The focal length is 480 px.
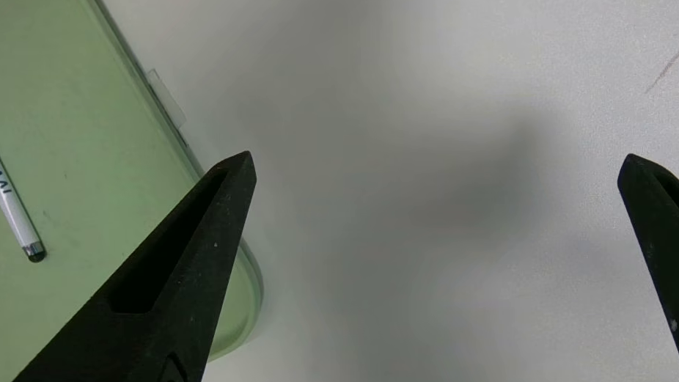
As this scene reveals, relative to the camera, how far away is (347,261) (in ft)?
0.744

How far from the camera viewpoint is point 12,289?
311mm

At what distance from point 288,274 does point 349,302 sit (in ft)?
0.110

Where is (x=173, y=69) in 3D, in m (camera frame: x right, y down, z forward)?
(-0.080, -0.059, 0.241)

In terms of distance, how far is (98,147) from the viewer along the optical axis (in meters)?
0.265

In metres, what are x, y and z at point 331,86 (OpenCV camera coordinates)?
(-0.003, -0.046, 0.213)

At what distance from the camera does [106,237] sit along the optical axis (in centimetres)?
27.6

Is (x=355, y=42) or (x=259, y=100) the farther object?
(x=259, y=100)

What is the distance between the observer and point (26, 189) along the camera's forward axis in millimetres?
290

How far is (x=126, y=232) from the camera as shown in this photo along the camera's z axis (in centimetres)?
27.0

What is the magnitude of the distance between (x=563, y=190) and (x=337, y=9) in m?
0.122

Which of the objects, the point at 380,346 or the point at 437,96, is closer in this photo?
the point at 437,96

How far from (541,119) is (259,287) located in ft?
0.516

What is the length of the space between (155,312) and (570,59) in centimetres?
16.8

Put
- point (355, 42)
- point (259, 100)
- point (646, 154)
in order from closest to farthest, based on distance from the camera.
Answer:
1. point (646, 154)
2. point (355, 42)
3. point (259, 100)

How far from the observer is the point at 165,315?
7.4 centimetres

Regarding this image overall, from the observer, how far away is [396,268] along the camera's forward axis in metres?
0.218

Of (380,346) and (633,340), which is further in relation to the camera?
(380,346)

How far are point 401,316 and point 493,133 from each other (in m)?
0.095

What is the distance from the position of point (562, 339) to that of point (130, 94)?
0.776 feet

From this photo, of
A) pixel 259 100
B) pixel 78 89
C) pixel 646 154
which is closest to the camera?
pixel 646 154

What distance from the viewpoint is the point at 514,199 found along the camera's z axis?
0.193 m

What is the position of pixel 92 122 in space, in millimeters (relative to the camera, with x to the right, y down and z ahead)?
(-127, -36, 263)
